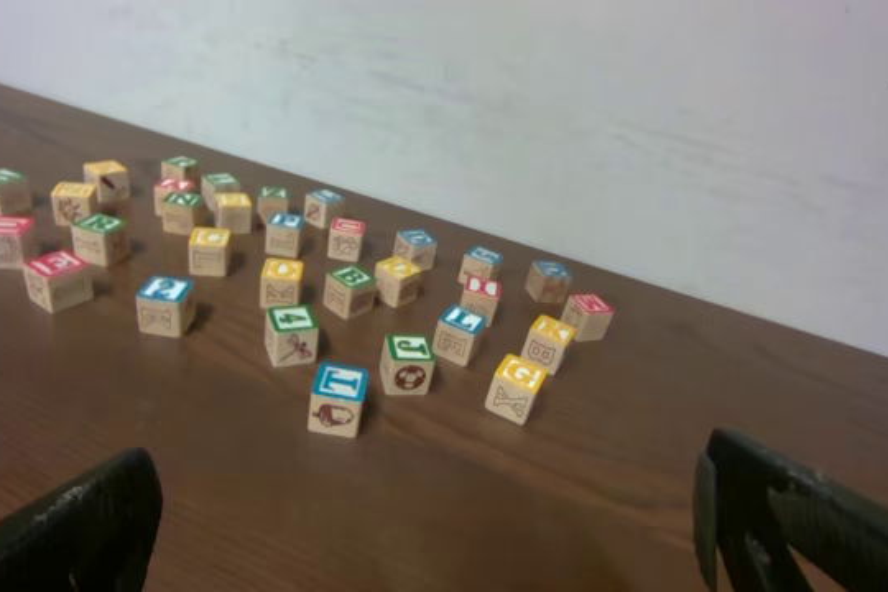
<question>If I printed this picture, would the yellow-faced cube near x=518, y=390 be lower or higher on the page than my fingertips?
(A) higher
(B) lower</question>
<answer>(A)</answer>
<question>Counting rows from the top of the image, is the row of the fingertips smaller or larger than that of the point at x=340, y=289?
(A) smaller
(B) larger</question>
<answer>(B)</answer>
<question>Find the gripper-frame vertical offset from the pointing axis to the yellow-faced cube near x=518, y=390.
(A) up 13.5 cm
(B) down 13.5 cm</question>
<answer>(B)</answer>
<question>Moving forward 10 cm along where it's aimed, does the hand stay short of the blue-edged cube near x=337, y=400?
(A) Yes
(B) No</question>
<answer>(A)</answer>
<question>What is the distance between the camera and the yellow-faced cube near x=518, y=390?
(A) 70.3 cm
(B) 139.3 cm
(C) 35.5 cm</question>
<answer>(C)</answer>
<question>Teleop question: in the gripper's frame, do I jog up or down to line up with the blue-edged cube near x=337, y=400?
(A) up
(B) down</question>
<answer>(B)</answer>
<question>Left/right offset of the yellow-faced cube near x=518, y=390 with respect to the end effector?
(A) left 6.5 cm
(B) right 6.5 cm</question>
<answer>(B)</answer>
